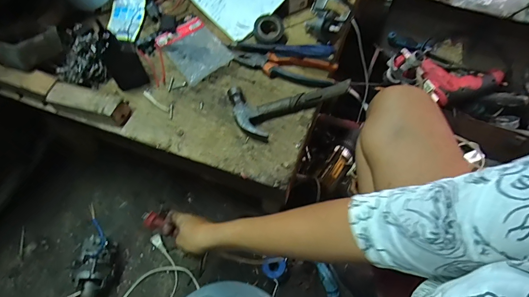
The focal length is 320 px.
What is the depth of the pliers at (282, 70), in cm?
59.0
